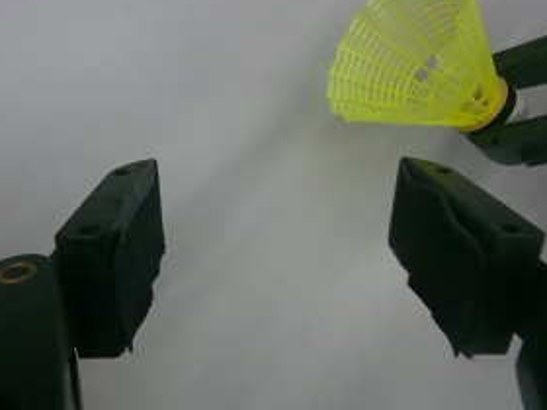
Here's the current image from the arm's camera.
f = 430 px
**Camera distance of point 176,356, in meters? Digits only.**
0.19

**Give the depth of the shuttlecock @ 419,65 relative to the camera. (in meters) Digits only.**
0.17

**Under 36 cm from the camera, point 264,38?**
Yes

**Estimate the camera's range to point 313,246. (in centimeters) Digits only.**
21

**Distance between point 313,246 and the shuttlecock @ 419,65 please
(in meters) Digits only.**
0.09

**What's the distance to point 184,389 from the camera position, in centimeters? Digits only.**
19

